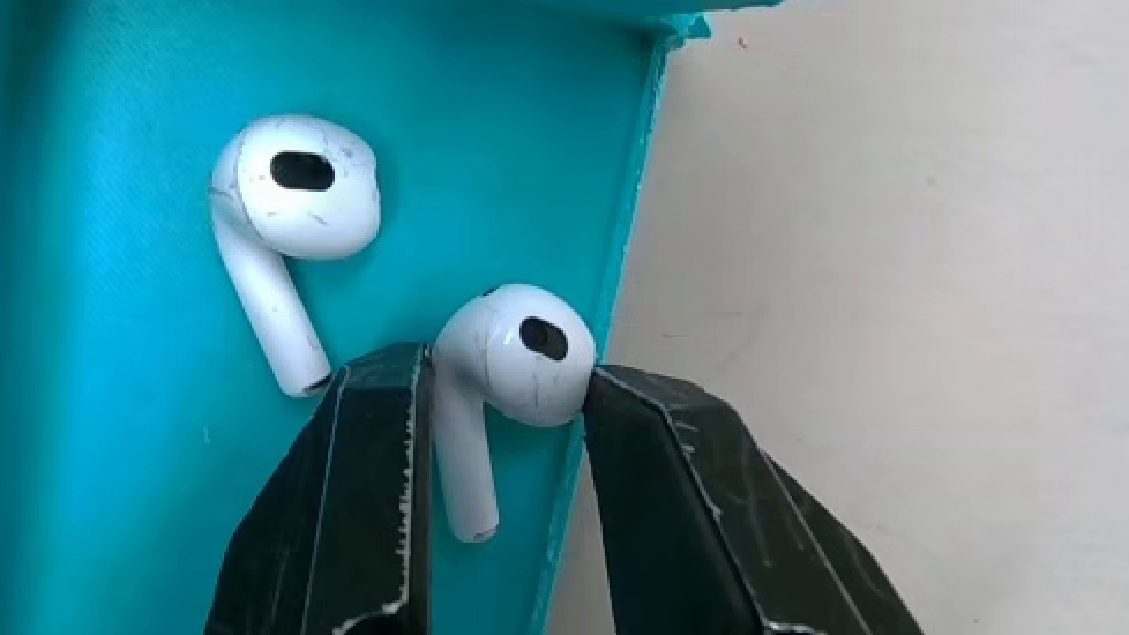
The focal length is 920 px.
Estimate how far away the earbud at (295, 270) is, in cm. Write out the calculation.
Physical size: about 3.1 cm
Opposite edges: (295, 116), (295, 396)
Size in pixels = 396 - 116 = 280 px
Depth = focal length * physical size / size in pixels = 920 * 3.1 / 280 = 10.2 cm
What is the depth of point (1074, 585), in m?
0.133
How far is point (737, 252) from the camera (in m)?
0.113
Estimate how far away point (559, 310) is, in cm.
9.6
